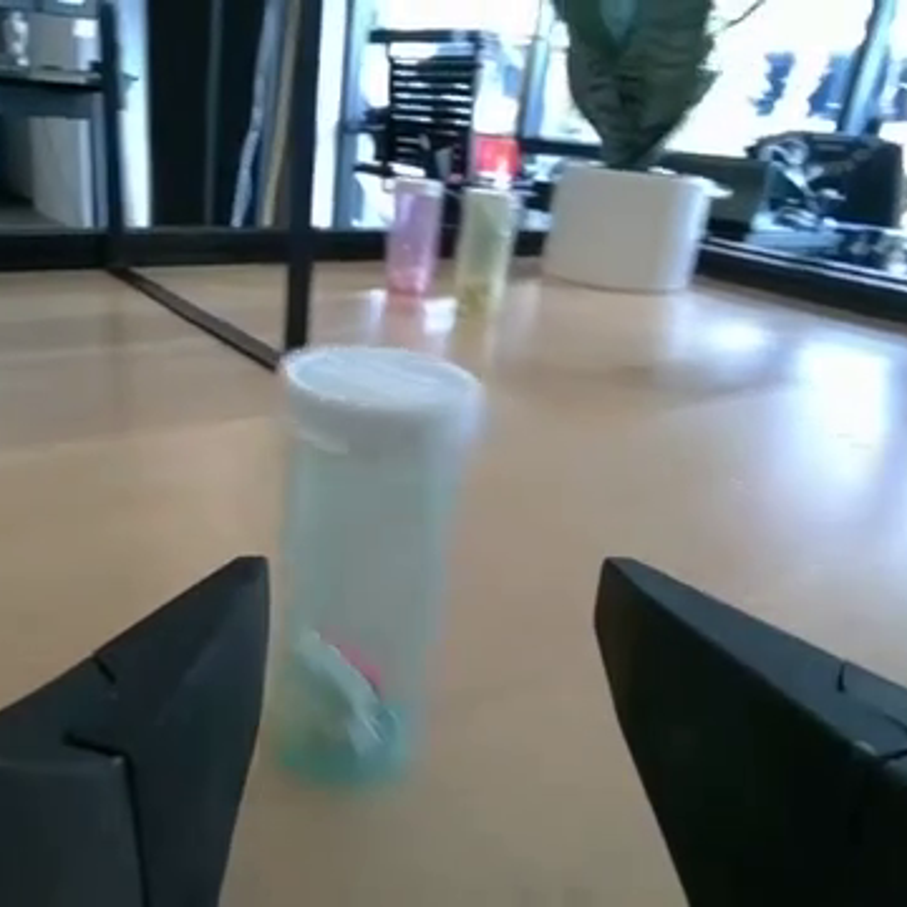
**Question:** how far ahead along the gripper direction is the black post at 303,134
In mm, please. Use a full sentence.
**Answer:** For the fingertips to be even with the black post at 303,134, the arm must advance 194mm.

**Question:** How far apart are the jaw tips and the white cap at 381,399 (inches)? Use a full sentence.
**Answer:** The Euclidean distance from the gripper fingertips to the white cap at 381,399 is 1.1in.

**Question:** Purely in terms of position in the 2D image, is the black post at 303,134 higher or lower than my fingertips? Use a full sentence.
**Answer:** In the 2D image, the black post at 303,134 appears higher than the fingertips.

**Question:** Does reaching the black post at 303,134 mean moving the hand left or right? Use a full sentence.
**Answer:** In this image, the black post at 303,134 sits on the gripper's left.

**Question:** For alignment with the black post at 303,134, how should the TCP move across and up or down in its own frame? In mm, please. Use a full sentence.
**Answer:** In gripper coordinates, pointing the fingers straight at the black post at 303,134 calls for a shift of 25mm to the left and 65mm up.

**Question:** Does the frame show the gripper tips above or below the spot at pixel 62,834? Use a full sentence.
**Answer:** The gripper tips appear above the spot at pixel 62,834 in the frame.

